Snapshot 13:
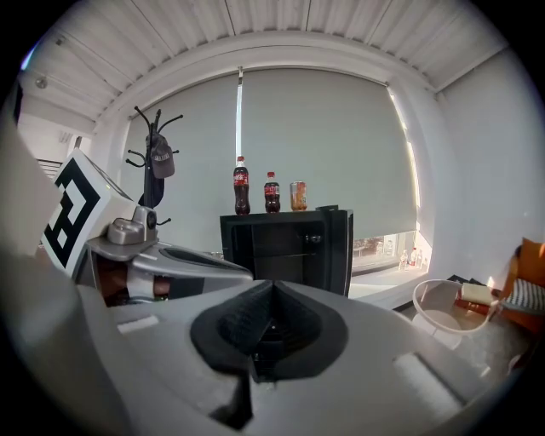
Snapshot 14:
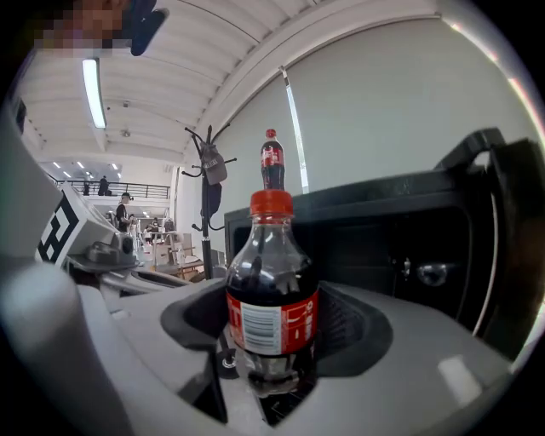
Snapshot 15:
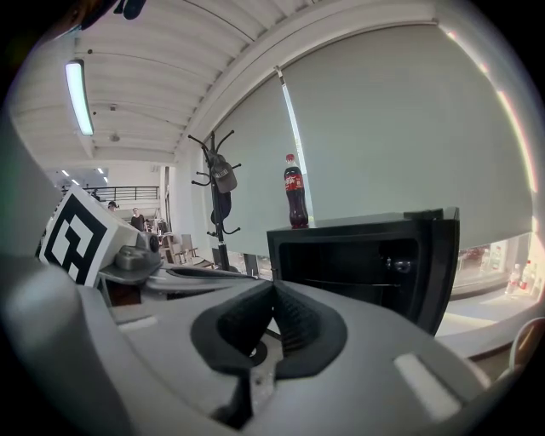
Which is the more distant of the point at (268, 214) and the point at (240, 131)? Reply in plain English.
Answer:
The point at (240, 131) is deeper.
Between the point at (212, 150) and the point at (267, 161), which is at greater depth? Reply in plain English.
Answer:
The point at (267, 161), I'd say.
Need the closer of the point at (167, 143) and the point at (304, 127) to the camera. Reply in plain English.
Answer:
The point at (304, 127) is nearer the lens.
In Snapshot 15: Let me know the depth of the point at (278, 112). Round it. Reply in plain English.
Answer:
That's 95 centimetres.
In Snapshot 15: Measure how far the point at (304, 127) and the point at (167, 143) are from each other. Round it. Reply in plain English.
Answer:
It comes to 286 centimetres.
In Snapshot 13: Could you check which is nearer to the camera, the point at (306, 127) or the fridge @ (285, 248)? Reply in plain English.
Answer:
The nearer one is the fridge @ (285, 248).
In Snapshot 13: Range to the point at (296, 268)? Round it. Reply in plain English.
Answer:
Around 74 centimetres.
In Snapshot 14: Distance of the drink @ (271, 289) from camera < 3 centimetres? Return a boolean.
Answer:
false
